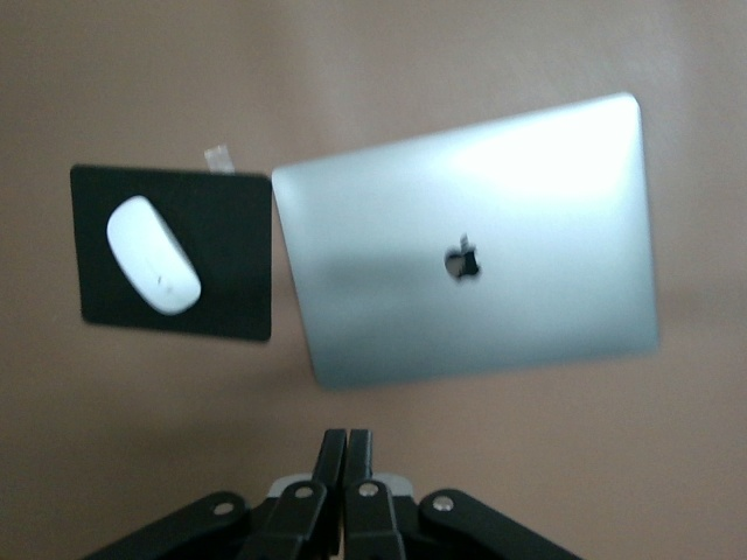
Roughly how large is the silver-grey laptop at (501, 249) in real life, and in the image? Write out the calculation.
Physical size ≈ 30.5 cm
Edge pixels: (298, 293), (648, 219)
Size in pixels = √((648 − 298)² + (293 − 219)²) = 358 px
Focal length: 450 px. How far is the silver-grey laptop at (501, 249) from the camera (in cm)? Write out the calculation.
Distance from the camera = focal length × physical size ÷ size in pixels = 450 × 30.5 ÷ 358 = 38.3 cm
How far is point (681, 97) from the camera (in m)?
0.346
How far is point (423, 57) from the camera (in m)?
0.368
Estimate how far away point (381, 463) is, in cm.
44.8
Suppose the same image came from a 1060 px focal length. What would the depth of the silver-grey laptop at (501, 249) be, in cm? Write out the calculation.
Distance from the camera = focal length × physical size ÷ size in pixels = 1060 × 30.5 ÷ 358 = 90.3 cm
